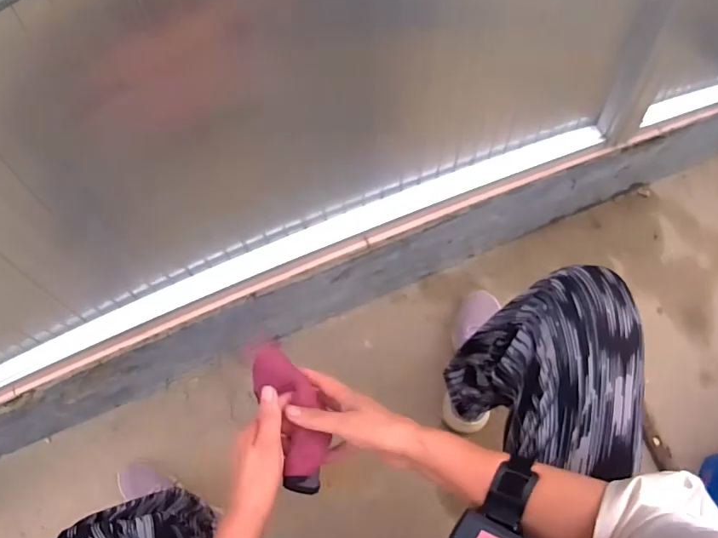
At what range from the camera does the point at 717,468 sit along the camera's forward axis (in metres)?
0.712

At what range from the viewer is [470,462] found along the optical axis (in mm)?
416

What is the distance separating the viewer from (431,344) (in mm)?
898

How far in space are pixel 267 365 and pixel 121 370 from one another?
356mm

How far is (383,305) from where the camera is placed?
36.84 inches

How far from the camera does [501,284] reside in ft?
3.143

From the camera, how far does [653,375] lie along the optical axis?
0.866 metres

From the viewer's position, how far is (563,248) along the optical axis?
98.9 cm

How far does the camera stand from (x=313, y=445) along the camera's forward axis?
46.0 centimetres

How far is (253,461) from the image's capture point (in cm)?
42.6

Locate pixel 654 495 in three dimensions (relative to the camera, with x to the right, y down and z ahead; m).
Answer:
(0.236, 0.177, 0.341)

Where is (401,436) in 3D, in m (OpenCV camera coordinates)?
(0.037, 0.145, 0.437)

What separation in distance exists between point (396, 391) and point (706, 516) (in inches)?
22.43

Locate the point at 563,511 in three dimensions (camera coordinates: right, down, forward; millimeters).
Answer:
(166, 193, 367)
